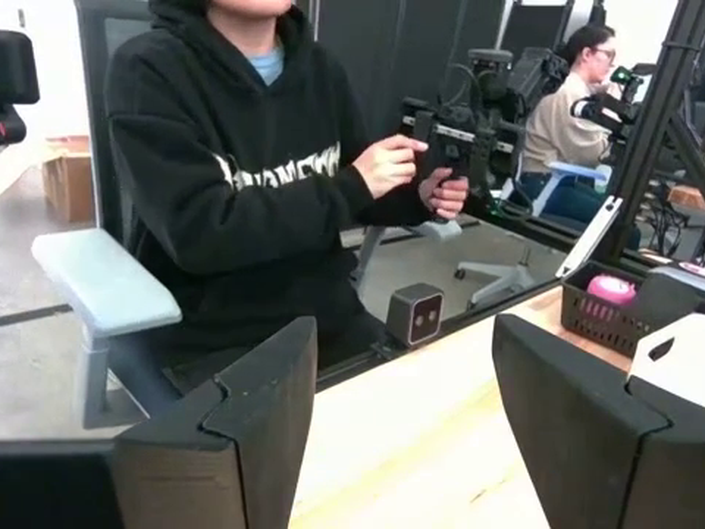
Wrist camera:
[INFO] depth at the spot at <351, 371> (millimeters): 424
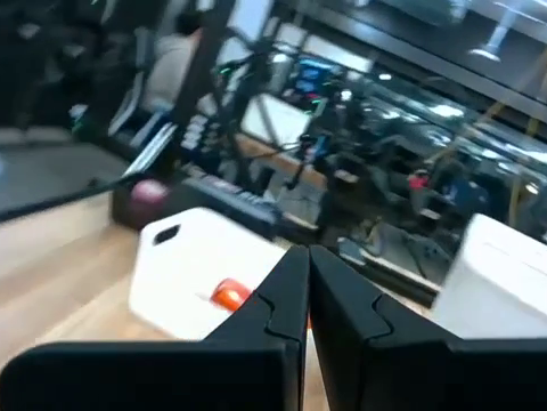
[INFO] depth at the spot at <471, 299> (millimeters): 137
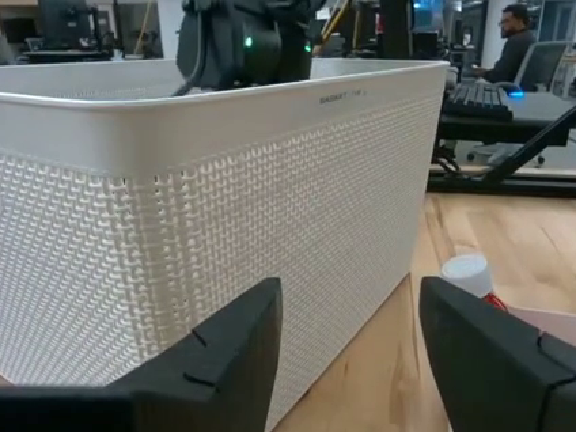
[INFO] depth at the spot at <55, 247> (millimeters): 200
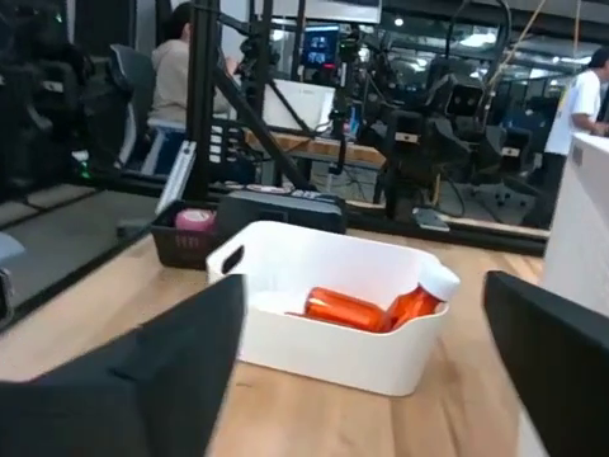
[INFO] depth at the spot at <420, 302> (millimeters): 323
